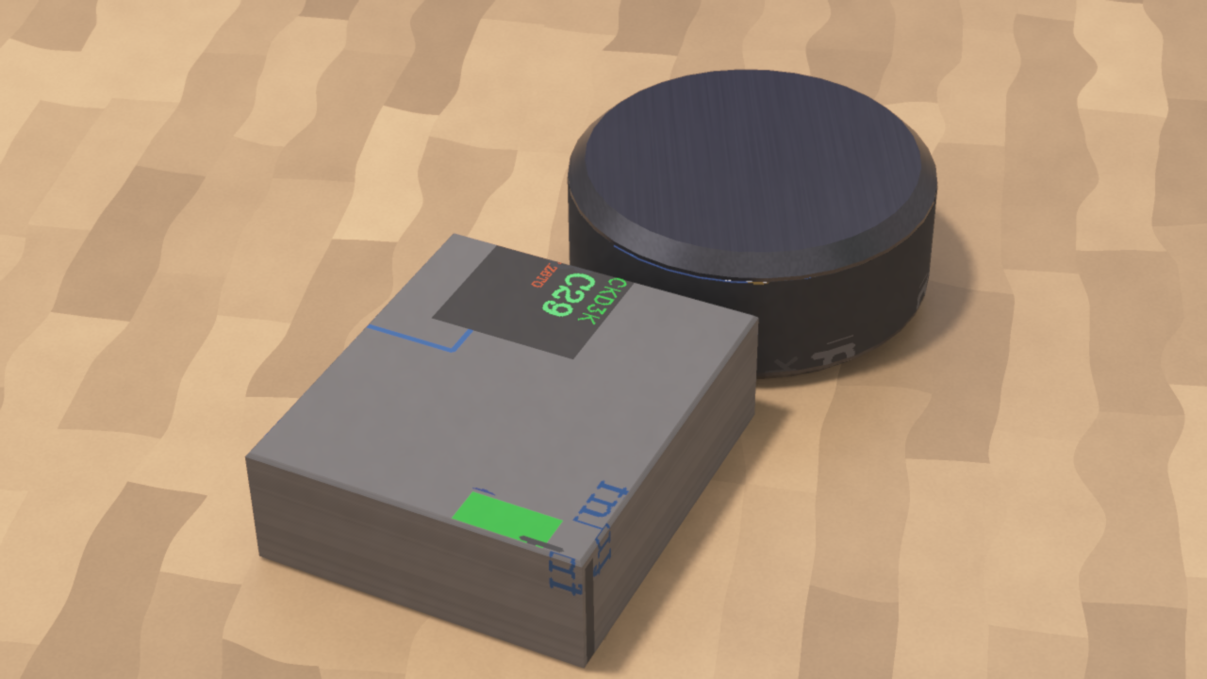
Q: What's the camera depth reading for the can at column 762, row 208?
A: about 49.2 cm
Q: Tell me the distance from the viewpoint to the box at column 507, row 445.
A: about 43.9 cm
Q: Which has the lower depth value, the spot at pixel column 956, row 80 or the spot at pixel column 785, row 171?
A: the spot at pixel column 785, row 171
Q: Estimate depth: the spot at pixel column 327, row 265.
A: about 53.7 cm
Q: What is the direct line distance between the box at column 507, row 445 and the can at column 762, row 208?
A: about 9.1 cm
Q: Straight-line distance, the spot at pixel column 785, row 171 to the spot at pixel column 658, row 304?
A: about 5.1 cm
